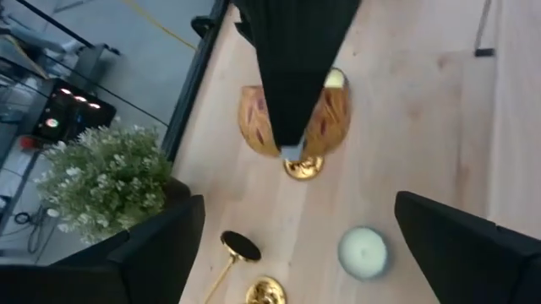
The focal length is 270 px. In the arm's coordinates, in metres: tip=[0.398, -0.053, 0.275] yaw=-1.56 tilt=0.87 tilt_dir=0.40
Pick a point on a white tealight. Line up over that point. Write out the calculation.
White tealight: pixel (363, 252)
Going straight down, the gripper lands at: (370, 254)
Error right in the image ≈ -0.007 m
Error up in the image ≈ 0.004 m
Image right, in the arm's axes = (cos(yaw), sin(yaw)) = (cos(-1.56), sin(-1.56)) = (0.011, -1.000)
Image up, in the arm's axes = (-sin(yaw), cos(yaw)) = (1.000, 0.011)
Move = error right × image right + error up × image up = -0.007 × (0.011, -1.000) + 0.004 × (1.000, 0.011) = (0.004, 0.007) m
New position = tip + move = (0.398, -0.053) + (0.004, 0.007) = (0.402, -0.046) m
Length of the move = √(0.004² + 0.007²) = 0.008 m
Lined up before moving (within 0.02 m)? 0.008 < 0.02, so yes
